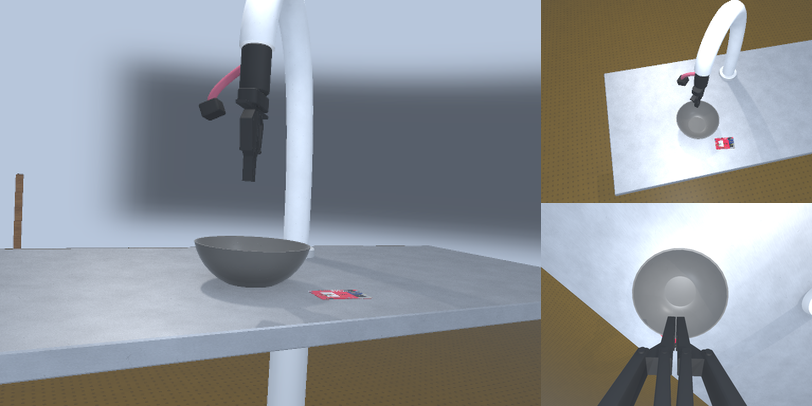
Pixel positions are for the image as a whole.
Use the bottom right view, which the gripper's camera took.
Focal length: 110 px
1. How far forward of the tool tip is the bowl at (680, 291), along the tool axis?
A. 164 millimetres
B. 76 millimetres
A. 164 millimetres
